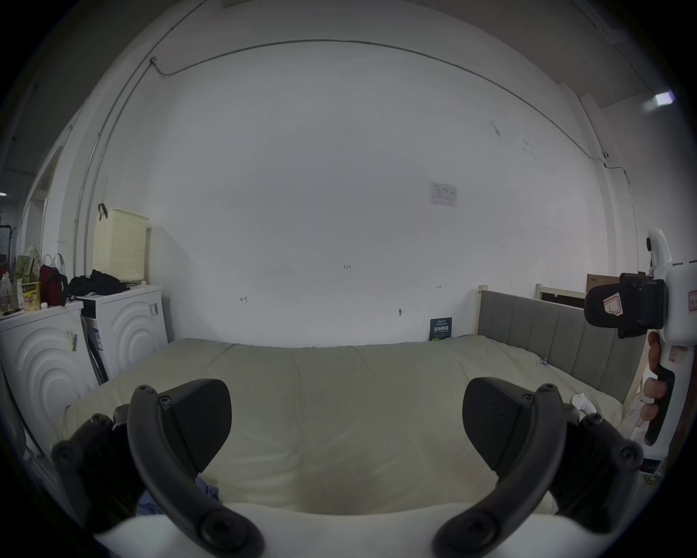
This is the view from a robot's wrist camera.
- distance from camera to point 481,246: 1308 mm.
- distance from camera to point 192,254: 1111 mm.
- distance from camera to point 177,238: 1089 mm.
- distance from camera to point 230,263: 1146 mm.
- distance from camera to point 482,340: 1084 mm.
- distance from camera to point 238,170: 1105 mm.
